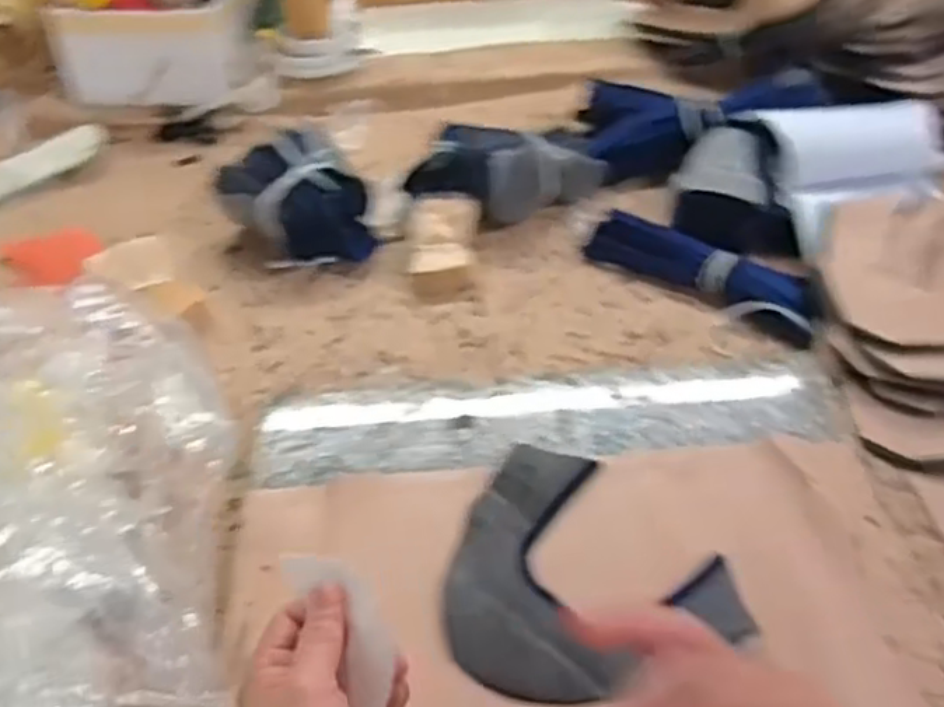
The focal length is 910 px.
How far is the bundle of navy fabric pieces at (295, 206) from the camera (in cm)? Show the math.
Opposite edges: (215, 195), (370, 195)
Actual span ≈ 12.9 cm
Apparent span = 370 − 215 = 155 px
Depth = focal length × actual span / apparent span = 910 × 12.9 / 155 = 75.7 cm
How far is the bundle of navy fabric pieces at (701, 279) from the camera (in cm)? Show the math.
Opposite edges: (593, 226), (819, 320)
Actual span ≈ 19.2 cm
Apparent span = √((819 − 593)² + (320 − 226)²) = 245 px
Depth = focal length × actual span / apparent span = 910 × 19.2 / 245 = 71.3 cm
